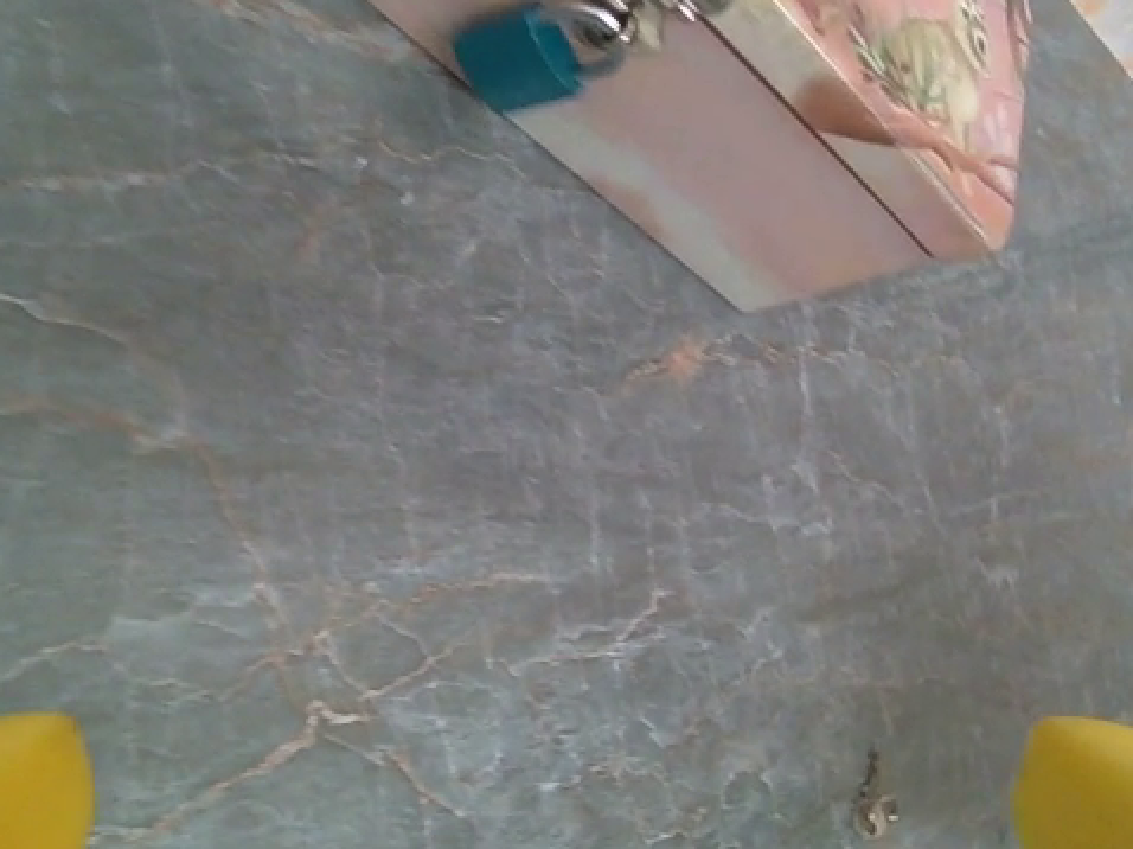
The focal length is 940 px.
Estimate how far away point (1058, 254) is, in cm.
48.7
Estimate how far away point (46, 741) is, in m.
0.088
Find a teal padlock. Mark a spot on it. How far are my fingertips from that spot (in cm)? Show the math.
Where the fingertips would meet: at (550, 760), depth: about 9.4 cm
Teal padlock: at (520, 58), depth: about 22.3 cm
Forward = object depth - fingertip depth = 22.3 - 9.4 = 12.9 cm
Right of the fingertips: about -0.5 cm
Down from the fingertips: about -12.0 cm
Straight-line distance = sqrt(forward^2 + right^2 + down^2) = sqrt(12.9^2 + (-0.5)^2 + (-12.0)^2) = 17.6 cm
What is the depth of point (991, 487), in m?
0.402
